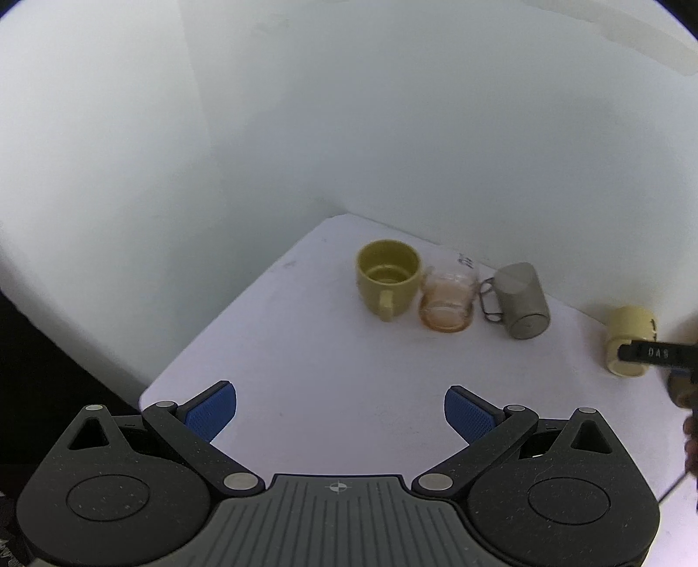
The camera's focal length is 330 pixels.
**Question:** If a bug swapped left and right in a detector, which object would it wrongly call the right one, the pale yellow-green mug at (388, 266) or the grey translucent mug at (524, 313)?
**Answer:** the pale yellow-green mug

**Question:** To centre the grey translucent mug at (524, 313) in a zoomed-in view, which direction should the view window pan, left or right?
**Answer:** right

